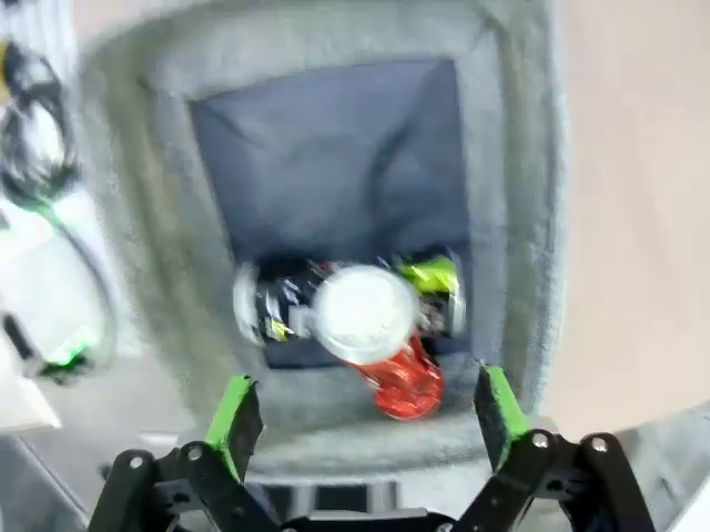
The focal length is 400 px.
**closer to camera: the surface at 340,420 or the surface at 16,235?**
The surface at 340,420.

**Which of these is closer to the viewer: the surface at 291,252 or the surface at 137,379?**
The surface at 291,252.

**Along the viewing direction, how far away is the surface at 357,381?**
29.9 centimetres.

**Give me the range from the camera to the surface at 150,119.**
21.4 centimetres.

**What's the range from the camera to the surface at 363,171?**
23.8 centimetres.

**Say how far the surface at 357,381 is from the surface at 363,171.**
15.8 centimetres.

